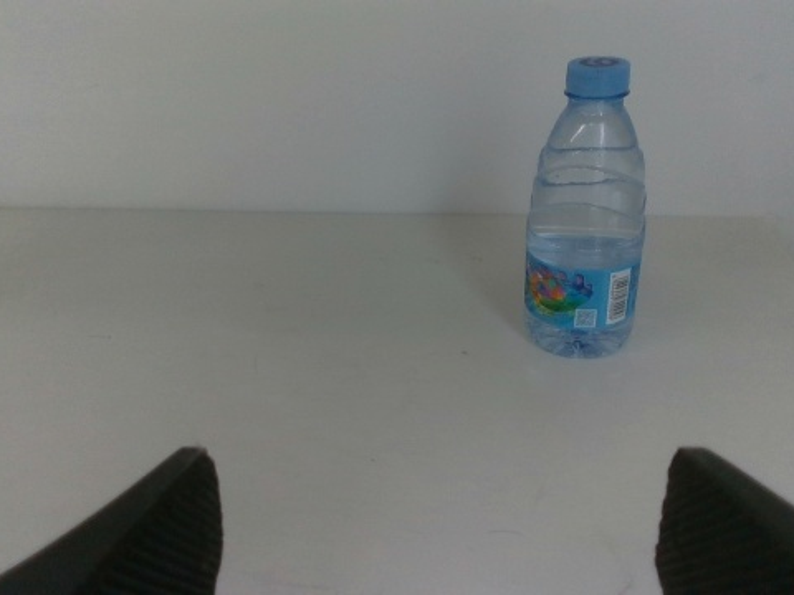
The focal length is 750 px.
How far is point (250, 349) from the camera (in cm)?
46.8
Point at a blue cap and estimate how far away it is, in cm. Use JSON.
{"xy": [599, 73], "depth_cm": 37.4}
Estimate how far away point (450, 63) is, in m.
0.594
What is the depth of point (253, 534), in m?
0.334
